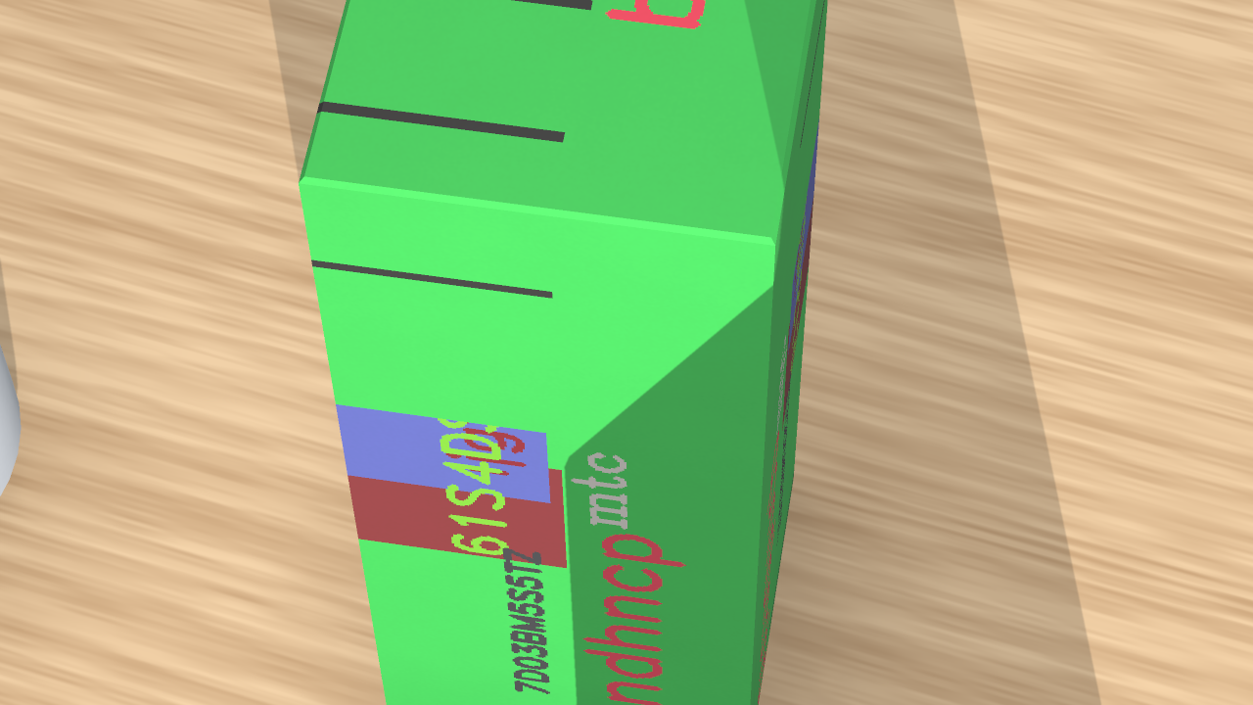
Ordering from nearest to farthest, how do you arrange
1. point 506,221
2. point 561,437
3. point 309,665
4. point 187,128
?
point 506,221 < point 561,437 < point 309,665 < point 187,128

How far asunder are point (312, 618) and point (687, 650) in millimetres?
101

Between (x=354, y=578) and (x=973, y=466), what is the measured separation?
0.427 feet

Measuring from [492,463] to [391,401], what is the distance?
23mm

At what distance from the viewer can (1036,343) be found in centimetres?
68.6

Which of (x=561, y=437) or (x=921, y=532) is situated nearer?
(x=561, y=437)

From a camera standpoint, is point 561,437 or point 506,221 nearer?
point 506,221

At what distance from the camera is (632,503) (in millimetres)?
542

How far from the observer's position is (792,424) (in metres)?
0.623

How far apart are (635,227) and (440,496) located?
97 mm

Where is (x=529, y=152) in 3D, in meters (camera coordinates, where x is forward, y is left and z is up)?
(0.477, 0.014, 0.030)

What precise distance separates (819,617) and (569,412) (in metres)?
0.148

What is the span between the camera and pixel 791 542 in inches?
26.05

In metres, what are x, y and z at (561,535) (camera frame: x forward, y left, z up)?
(0.556, 0.011, -0.031)

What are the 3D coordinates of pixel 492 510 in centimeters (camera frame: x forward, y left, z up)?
(55.2, 2.3, -2.7)

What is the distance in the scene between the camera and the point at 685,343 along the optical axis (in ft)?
1.627

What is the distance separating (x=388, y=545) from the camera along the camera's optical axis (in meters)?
0.570

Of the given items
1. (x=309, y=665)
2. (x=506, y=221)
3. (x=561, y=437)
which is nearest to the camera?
(x=506, y=221)

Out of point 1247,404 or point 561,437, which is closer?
point 561,437

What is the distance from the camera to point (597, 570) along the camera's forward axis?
565 millimetres

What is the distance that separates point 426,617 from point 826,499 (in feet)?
0.360

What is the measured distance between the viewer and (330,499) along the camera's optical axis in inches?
26.30

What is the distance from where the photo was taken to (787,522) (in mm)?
664
